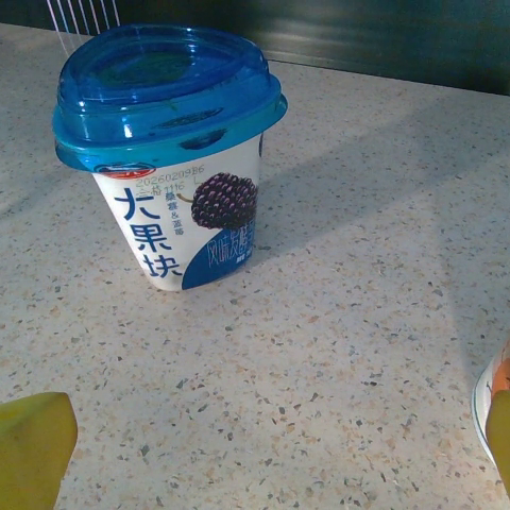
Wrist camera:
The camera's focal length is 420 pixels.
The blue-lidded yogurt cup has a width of 8.9 cm.
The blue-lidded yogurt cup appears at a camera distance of 15.2 cm.
